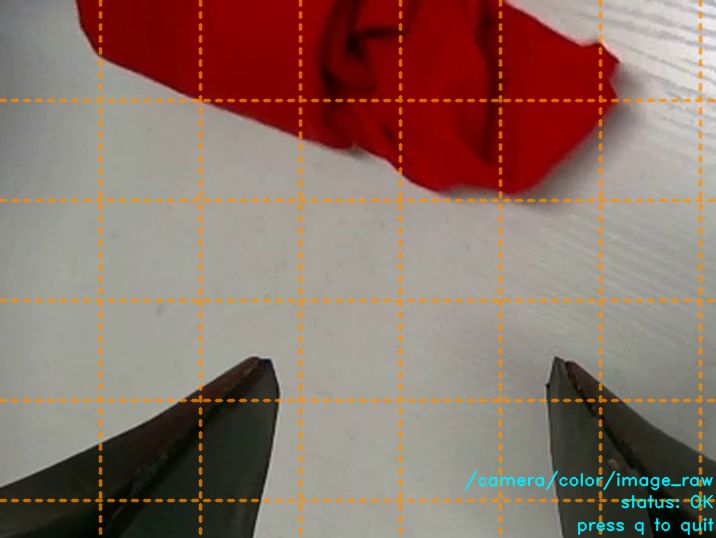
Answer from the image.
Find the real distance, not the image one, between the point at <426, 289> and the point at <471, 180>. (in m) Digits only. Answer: 0.061
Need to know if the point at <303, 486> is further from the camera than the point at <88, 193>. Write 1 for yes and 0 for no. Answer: 0
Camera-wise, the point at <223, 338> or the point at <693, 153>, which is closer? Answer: point at <693, 153>
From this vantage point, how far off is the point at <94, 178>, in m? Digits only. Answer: 0.420
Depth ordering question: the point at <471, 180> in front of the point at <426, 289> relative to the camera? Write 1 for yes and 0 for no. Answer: 1
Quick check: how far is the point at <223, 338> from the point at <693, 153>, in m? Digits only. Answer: 0.233
